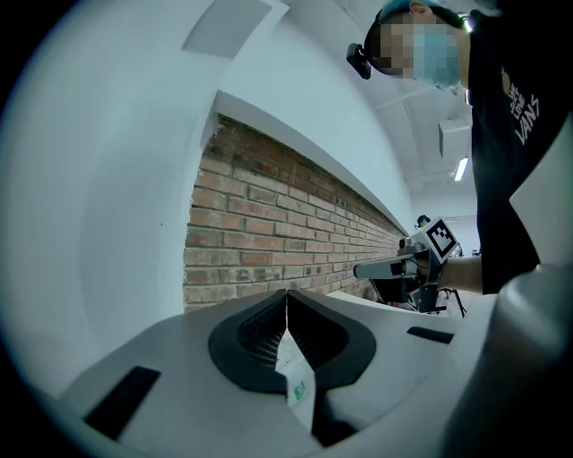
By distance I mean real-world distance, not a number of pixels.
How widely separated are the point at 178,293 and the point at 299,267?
0.47 m

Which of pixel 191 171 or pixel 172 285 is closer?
pixel 172 285

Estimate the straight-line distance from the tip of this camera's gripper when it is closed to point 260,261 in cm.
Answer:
39.5

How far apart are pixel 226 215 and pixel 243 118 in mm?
334

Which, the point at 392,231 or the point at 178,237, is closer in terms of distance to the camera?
the point at 178,237

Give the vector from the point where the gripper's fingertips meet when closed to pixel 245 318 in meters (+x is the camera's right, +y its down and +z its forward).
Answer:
(-0.028, -0.007, -0.050)

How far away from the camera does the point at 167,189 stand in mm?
178

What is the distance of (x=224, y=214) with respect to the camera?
0.41 meters

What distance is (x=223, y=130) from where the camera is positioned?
0.41 metres

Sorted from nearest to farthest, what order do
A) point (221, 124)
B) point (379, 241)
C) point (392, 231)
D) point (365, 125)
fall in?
point (221, 124) → point (365, 125) → point (379, 241) → point (392, 231)

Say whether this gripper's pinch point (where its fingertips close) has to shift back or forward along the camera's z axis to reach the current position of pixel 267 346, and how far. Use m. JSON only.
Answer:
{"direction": "back", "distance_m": 0.037}

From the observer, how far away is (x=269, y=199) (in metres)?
0.52

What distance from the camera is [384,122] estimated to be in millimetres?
1648

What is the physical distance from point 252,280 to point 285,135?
1.800 ft

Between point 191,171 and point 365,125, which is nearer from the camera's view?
point 191,171

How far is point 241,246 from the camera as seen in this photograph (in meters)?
0.44

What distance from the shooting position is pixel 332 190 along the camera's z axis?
79.3 cm

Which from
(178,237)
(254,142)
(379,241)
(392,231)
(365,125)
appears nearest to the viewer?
(178,237)

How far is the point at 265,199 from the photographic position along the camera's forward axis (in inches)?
20.12

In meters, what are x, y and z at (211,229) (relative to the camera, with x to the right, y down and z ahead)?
(-0.230, 0.010, 0.388)

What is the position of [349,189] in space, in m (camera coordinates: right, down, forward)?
(0.470, -0.275, 0.933)

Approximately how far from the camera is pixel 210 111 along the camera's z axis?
0.29 m

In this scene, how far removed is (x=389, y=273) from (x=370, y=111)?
1.95 metres

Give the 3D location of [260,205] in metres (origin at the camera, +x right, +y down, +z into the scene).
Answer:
(-0.094, -0.078, 0.498)

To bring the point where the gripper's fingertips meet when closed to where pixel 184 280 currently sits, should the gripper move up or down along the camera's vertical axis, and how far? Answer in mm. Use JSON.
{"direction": "down", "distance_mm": 107}

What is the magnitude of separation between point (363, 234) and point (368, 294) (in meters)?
0.66

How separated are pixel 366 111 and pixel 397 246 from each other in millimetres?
2407
